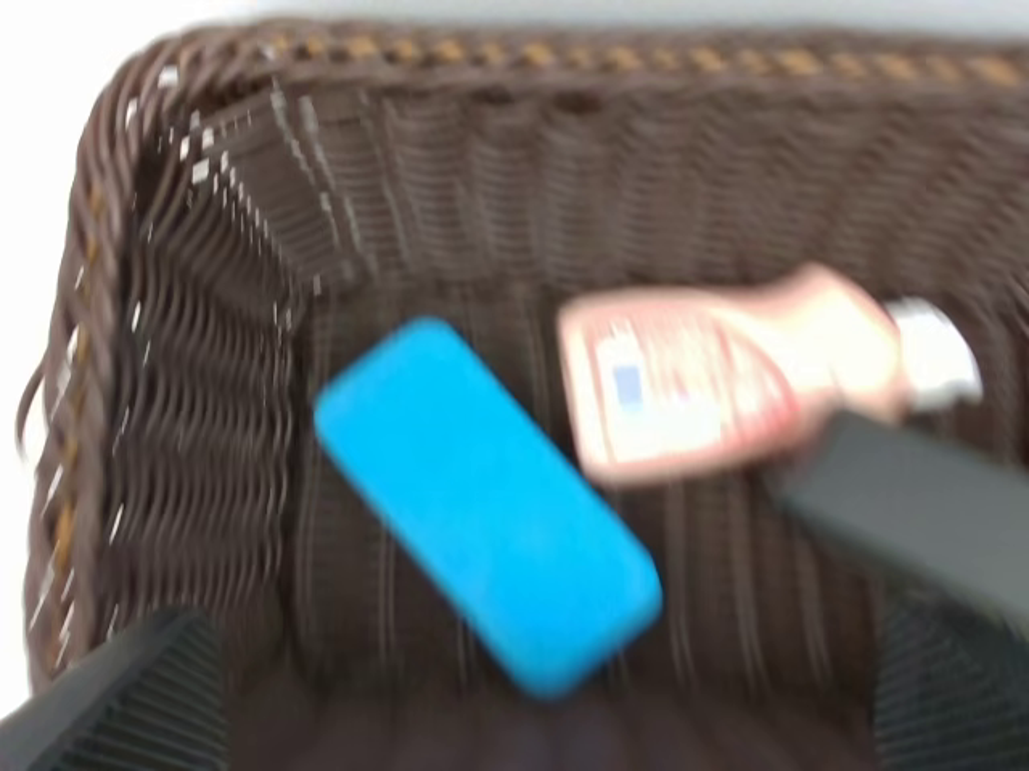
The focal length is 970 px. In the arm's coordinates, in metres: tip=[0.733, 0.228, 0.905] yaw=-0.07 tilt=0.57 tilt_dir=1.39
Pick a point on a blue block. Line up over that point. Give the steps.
Blue block: pixel (484, 506)
Going straight down, the gripper lands at: (495, 589)
Error right in the picture ≈ -0.003 m
Error up in the picture ≈ 0.022 m
Picture right, in the arm's axes = (cos(yaw), sin(yaw)) = (cos(-0.07), sin(-0.07)) = (0.998, -0.070)
Picture up, in the arm's axes = (-sin(yaw), cos(yaw)) = (0.070, 0.998)
Move = error right × picture right + error up × picture up = -0.003 × (0.998, -0.070) + 0.022 × (0.070, 0.998) = (-0.001, 0.022) m
New position = tip + move = (0.733, 0.228) + (-0.001, 0.022) = (0.732, 0.250) m
Distance to move = √((-0.001)² + 0.022²) = 0.022 m
Lined up before the move (within 0.02 m)? 0.022 ≥ 0.02, so no
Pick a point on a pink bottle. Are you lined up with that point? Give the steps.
Pink bottle: pixel (724, 378)
Going straight down, the gripper lands at: (495, 589)
Error right in the picture ≈ 0.063 m
Error up in the picture ≈ 0.058 m
Picture right, in the arm's axes = (cos(yaw), sin(yaw)) = (cos(-0.07), sin(-0.07)) = (0.998, -0.070)
Picture up, in the arm's axes = (-sin(yaw), cos(yaw)) = (0.070, 0.998)
Move = error right × picture right + error up × picture up = 0.063 × (0.998, -0.070) + 0.058 × (0.070, 0.998) = (0.067, 0.053) m
New position = tip + move = (0.733, 0.228) + (0.067, 0.053) = (0.800, 0.281) m
Distance to move = √(0.067² + 0.053²) = 0.085 m
Lined up (within 0.02 m)? 0.085 ≥ 0.02, so no
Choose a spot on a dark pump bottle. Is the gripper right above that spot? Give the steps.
Dark pump bottle: pixel (917, 500)
Going straight down, the gripper lands at: (495, 589)
Error right in the picture ≈ 0.097 m
Error up in the picture ≈ 0.021 m
Picture right, in the arm's axes = (cos(yaw), sin(yaw)) = (cos(-0.07), sin(-0.07)) = (0.998, -0.070)
Picture up, in the arm's axes = (-sin(yaw), cos(yaw)) = (0.070, 0.998)
Move = error right × picture right + error up × picture up = 0.097 × (0.998, -0.070) + 0.021 × (0.070, 0.998) = (0.098, 0.014) m
New position = tip + move = (0.733, 0.228) + (0.098, 0.014) = (0.831, 0.242) m
Distance to move = √(0.098² + 0.014²) = 0.099 m
Lined up (within 0.02 m)? 0.099 ≥ 0.02, so no
